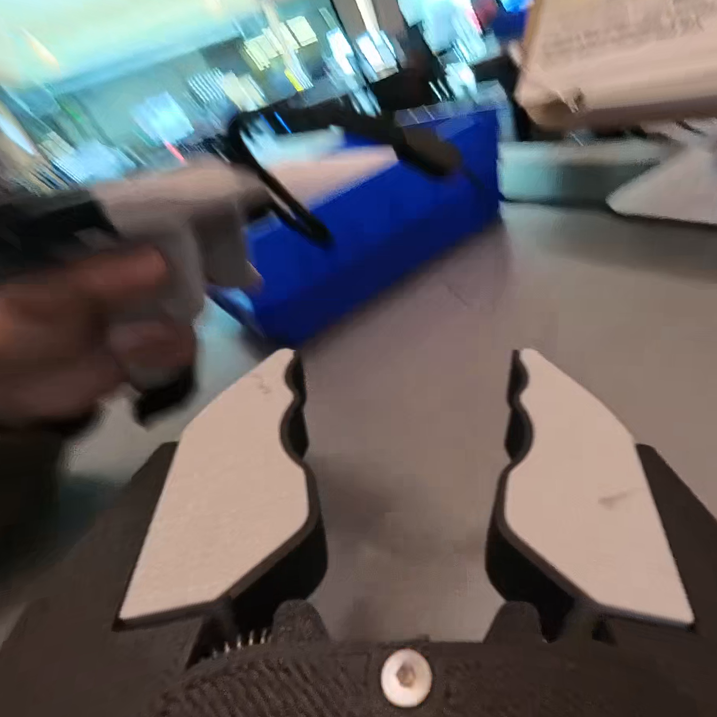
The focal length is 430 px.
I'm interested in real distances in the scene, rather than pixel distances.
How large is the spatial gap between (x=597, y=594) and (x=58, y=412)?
257 millimetres

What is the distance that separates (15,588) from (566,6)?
50.6cm

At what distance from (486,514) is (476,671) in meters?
0.149

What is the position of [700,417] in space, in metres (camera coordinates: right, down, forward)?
(0.159, 0.027, 0.180)

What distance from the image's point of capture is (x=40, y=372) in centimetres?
22.0

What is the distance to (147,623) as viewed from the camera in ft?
0.201

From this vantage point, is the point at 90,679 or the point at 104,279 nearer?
the point at 90,679

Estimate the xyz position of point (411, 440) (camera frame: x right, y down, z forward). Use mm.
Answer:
(32, 47, 239)

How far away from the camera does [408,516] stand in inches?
7.91

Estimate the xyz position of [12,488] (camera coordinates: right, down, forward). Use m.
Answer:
(-0.191, 0.074, 0.266)

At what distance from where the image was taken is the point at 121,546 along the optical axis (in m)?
0.072

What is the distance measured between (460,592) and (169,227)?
0.178m

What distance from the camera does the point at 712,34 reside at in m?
0.218

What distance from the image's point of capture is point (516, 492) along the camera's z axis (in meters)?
0.075

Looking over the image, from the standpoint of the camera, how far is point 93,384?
0.757ft

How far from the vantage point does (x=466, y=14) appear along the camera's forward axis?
15.406ft

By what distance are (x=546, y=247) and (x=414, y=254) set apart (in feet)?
0.384

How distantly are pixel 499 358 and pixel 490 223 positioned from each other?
22.9 centimetres

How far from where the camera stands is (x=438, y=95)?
384.5 centimetres
